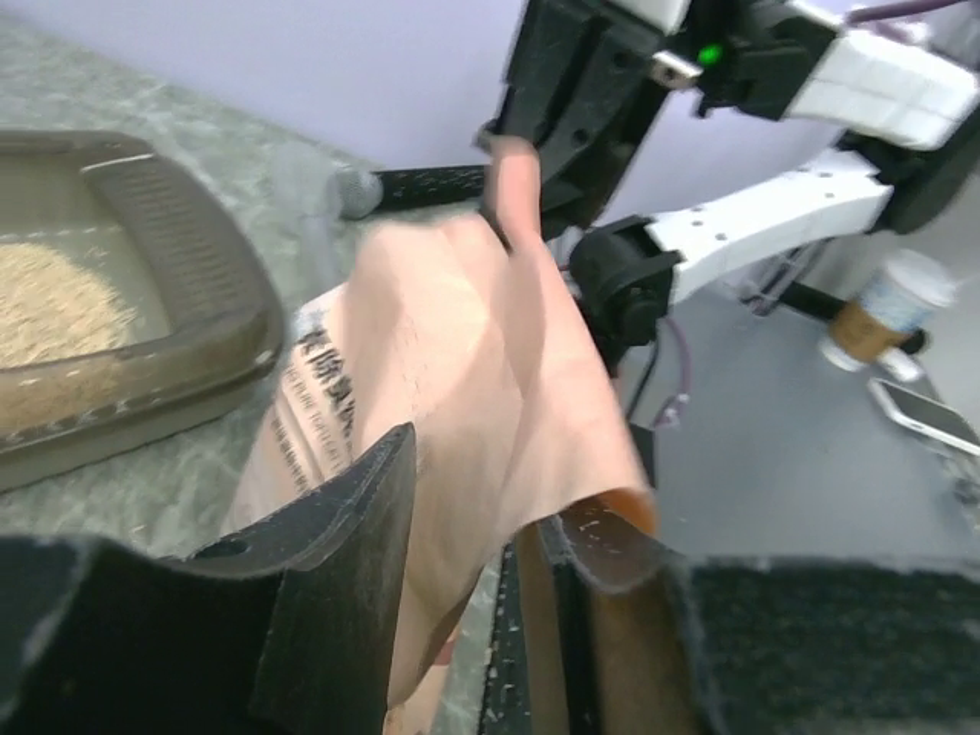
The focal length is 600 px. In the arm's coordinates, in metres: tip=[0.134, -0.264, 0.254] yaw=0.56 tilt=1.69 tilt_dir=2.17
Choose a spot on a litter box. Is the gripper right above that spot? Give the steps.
Litter box: pixel (141, 328)
Going straight down, the gripper lands at: (464, 442)
Error right in the picture ≈ -0.188 m
Error up in the picture ≈ 0.240 m
Picture right, in the arm's axes = (cos(yaw), sin(yaw)) = (cos(0.56), sin(0.56)) = (0.847, 0.531)
Picture up, in the arm's axes = (-sin(yaw), cos(yaw)) = (-0.531, 0.847)
Move = error right × picture right + error up × picture up = -0.188 × (0.847, 0.531) + 0.240 × (-0.531, 0.847) = (-0.287, 0.103) m
New position = tip + move = (0.134, -0.264) + (-0.287, 0.103) = (-0.153, -0.161) m
Length of the move = √((-0.287)² + 0.103²) = 0.305 m
Lined up (within 0.02 m)? 0.305 ≥ 0.02, so no
